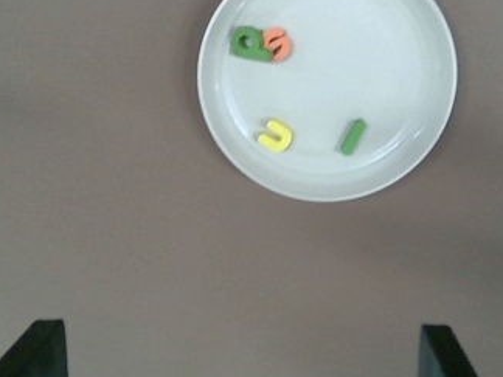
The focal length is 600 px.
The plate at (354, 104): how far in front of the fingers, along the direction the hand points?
0.325 m
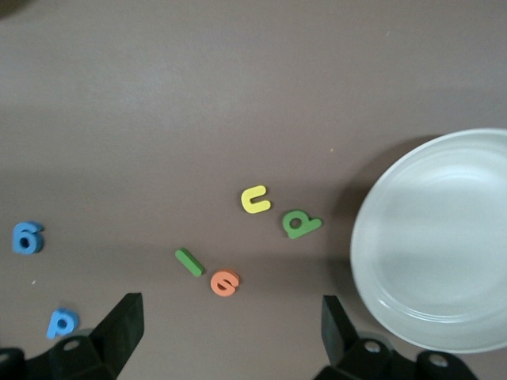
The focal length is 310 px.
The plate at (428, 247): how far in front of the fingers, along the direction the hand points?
0.112 m
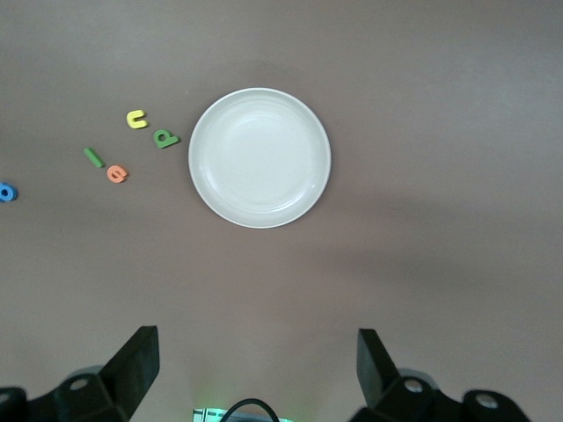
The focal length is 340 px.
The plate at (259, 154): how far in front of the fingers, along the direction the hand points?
0.346 m
